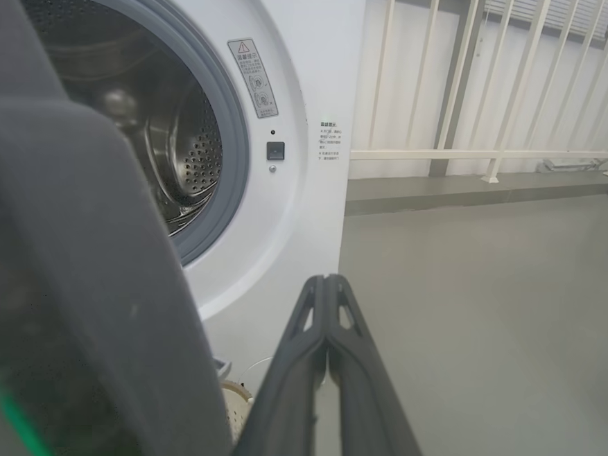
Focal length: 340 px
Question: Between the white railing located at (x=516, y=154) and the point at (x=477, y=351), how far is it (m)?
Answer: 1.15 meters

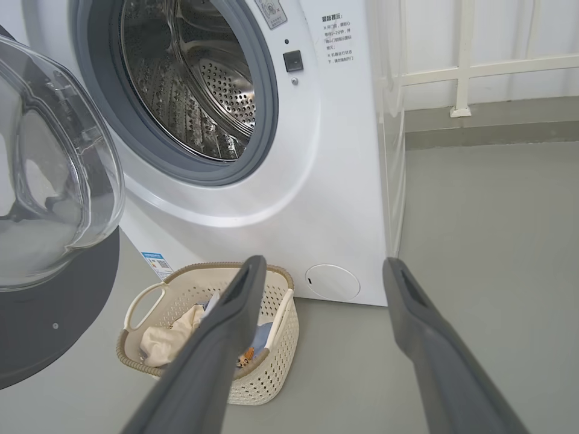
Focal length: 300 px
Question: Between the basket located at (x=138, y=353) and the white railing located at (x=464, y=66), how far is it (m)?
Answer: 1.15 meters

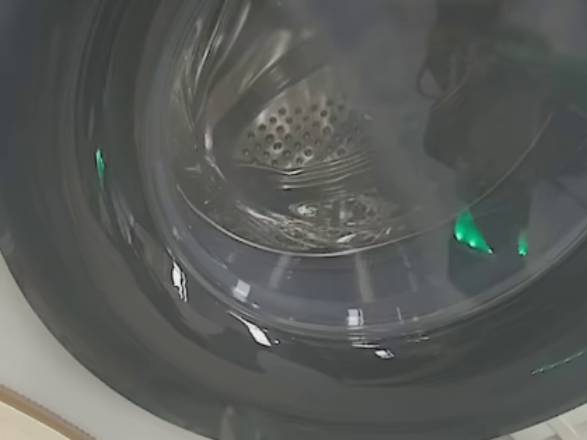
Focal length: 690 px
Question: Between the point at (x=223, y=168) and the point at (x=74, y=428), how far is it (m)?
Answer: 0.24 meters

